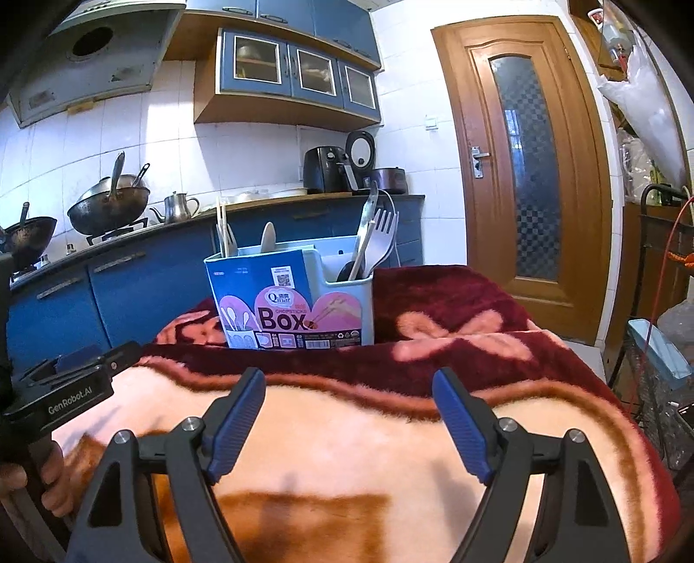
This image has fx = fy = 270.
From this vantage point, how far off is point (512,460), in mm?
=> 54
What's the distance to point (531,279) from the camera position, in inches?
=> 47.1
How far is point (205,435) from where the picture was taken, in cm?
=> 6.7
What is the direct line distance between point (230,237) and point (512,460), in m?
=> 0.351
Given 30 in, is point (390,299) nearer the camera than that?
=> yep
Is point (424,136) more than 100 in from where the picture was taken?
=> nope
